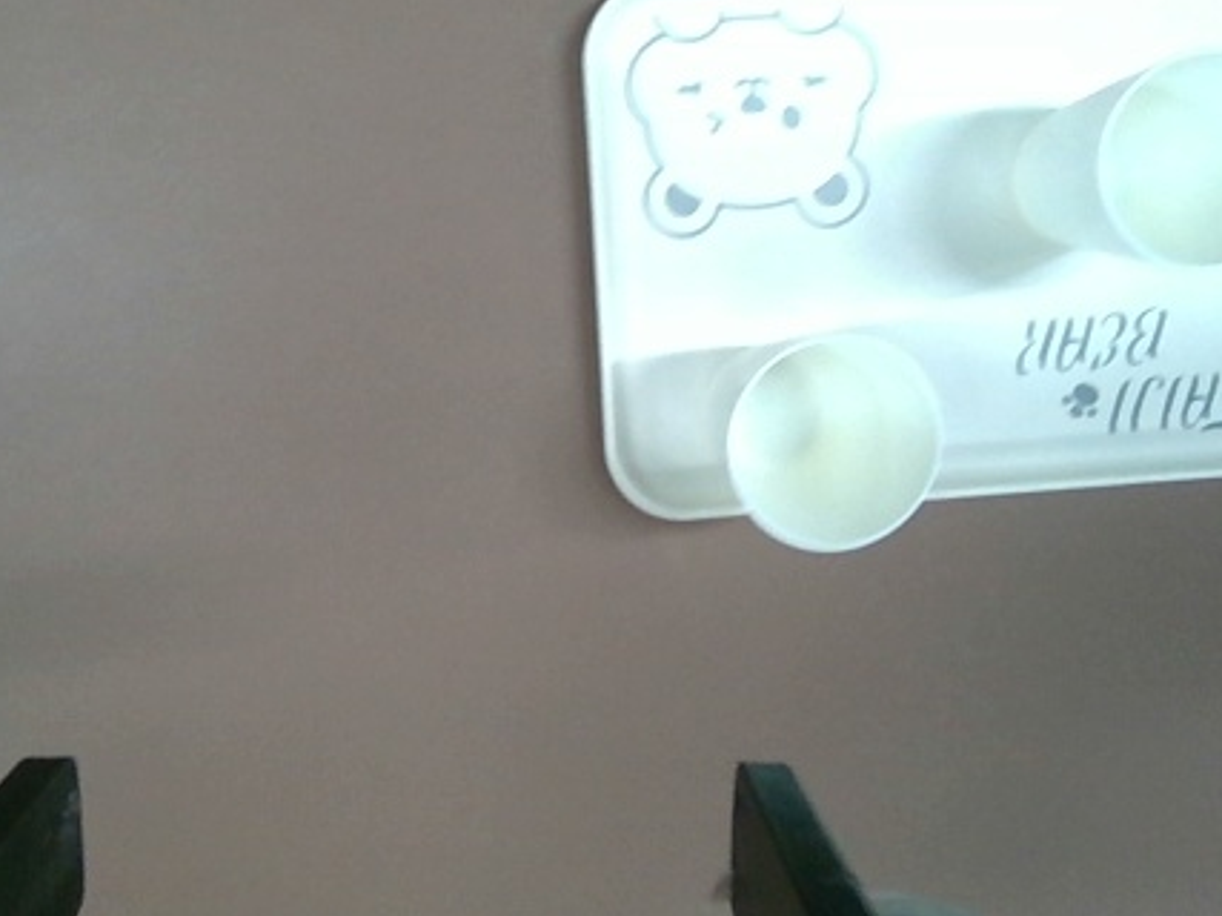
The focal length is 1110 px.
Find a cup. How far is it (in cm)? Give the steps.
Position in the image: (1183, 161)
Endpoints: (1167, 64), (1167, 261)
Span in pixels = 261 − 64 = 197 px
Real span ≈ 7.2 cm
Depth = focal length × real span / span in pixels = 1110 × 7.2 / 197 = 40.6 cm
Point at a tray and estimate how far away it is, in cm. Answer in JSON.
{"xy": [851, 204], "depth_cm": 46.1}
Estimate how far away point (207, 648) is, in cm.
48.2
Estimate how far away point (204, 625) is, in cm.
48.1
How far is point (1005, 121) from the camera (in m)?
0.458
